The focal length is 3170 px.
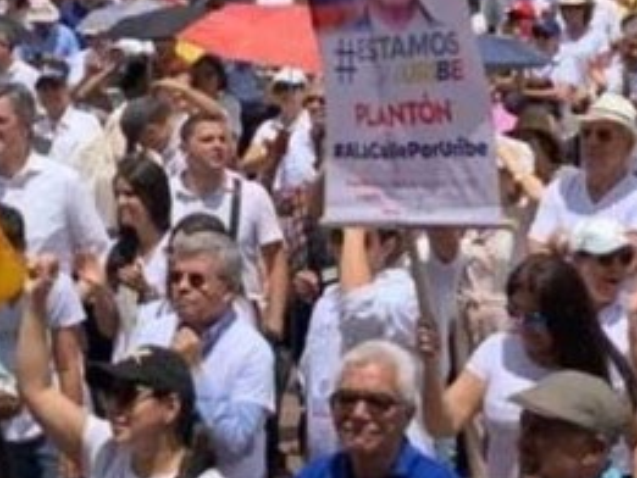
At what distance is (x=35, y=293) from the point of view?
9.05 meters

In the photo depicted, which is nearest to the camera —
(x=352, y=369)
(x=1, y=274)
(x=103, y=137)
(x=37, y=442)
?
(x=352, y=369)

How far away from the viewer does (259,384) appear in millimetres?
8399

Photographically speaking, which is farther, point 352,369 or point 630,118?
point 630,118

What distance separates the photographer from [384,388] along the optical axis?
6.77 metres

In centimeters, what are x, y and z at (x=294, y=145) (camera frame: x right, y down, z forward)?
(-11, -43, 1438)

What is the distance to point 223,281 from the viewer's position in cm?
853

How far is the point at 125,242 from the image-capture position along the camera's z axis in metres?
10.9

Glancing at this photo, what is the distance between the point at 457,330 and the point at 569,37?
9324 mm

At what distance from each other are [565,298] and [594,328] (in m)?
0.12

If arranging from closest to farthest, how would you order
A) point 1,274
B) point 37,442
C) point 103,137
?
point 1,274, point 37,442, point 103,137

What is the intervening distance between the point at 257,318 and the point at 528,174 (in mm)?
1234

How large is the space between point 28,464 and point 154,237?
1.17 metres

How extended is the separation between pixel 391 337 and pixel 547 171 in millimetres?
3031

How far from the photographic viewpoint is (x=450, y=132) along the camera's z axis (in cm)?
787

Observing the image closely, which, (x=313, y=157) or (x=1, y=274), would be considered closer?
(x=1, y=274)

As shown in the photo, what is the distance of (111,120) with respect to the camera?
14660mm

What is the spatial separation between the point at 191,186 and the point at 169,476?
15.0 feet

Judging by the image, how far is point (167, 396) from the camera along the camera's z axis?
712 cm

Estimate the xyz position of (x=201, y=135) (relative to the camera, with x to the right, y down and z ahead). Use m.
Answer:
(-0.43, -0.38, 11.59)

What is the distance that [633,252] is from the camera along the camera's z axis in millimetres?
9255

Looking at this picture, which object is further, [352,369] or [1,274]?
[1,274]

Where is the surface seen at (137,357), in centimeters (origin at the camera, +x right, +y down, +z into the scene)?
(-41, 27, 726)
